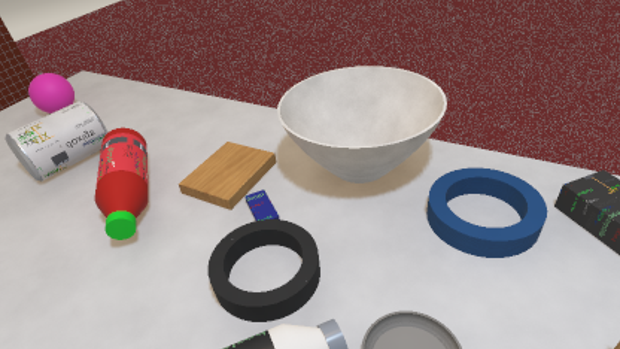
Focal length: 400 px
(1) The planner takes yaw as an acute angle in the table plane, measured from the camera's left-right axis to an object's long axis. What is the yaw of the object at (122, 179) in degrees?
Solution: Around 71 deg
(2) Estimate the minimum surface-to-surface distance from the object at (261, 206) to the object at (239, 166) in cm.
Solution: Around 0.8 cm
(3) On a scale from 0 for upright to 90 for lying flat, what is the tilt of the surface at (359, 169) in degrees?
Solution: Around 34 deg
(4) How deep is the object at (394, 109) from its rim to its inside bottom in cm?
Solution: Around 8.8 cm
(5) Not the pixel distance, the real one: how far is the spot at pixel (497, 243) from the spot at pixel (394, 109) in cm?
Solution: Around 21.8 cm
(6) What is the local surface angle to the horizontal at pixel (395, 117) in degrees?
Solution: Around 55 deg
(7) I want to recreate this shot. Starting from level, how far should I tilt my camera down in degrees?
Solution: Around 38 deg
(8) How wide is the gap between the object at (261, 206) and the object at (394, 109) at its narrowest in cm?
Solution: Around 6.7 cm
